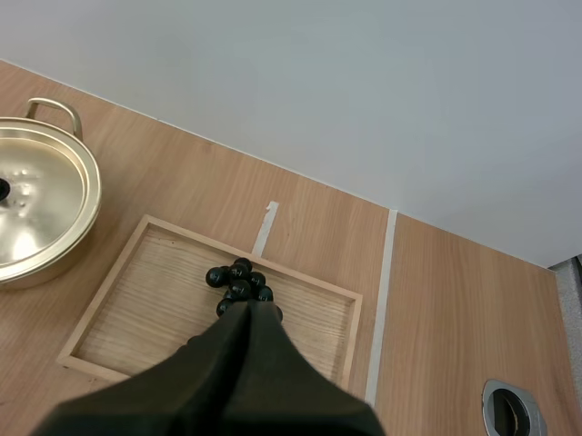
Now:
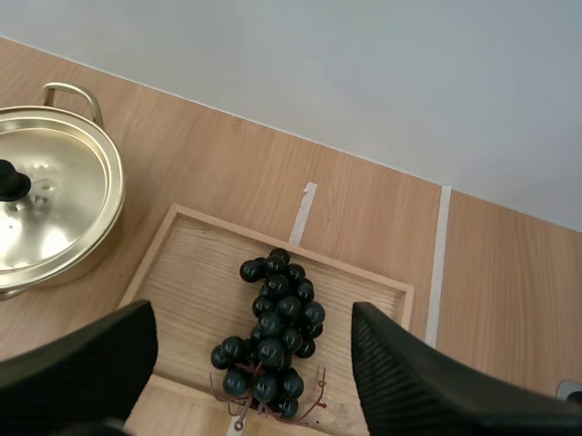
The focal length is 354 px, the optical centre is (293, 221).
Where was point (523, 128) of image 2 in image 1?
[452, 161]
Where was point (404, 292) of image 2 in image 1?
[353, 300]
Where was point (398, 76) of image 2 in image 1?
[350, 112]
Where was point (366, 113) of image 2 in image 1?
[323, 142]
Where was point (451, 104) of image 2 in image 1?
[394, 138]
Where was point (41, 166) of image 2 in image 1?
[21, 173]
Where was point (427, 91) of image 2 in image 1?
[374, 126]
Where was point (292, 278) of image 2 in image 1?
[254, 284]
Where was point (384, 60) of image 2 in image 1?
[338, 98]
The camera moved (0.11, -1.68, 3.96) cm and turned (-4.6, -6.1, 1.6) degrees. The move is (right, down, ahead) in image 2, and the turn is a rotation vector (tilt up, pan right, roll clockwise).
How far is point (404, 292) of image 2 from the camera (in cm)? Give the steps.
Match in image 1: (353, 300)
Lens distortion: small
Without the rotation = (353, 300) rotated by (4.6, 6.1, -1.6) degrees = (393, 270)
Shift in y = 270 - 292 = -22 px
Pixels from centre = 270 - 221 = 49 px
Depth = (focal length * move down - pixels from centre * move ahead) / shift = (354 * (-1.68) - 49 * 3.96) / (-22) = (-594.72 - 194.04) / (-22) = -788.76 / (-22) = 35.9 cm
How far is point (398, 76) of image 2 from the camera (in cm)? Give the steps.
Match in image 1: (350, 112)
Lens distortion: small
Without the rotation = (350, 112) rotated by (4.6, 6.1, -1.6) degrees = (388, 75)
Shift in x = 388 - 398 = -10 px
Pixels from centre = 388 - 293 = 95 px
Depth = (focal length * move right - pixels from centre * move ahead) / shift = (354 * 0.11 - 95 * 3.96) / (-10) = (38.94 - 376.2) / (-10) = -337.26 / (-10) = 33.7 cm
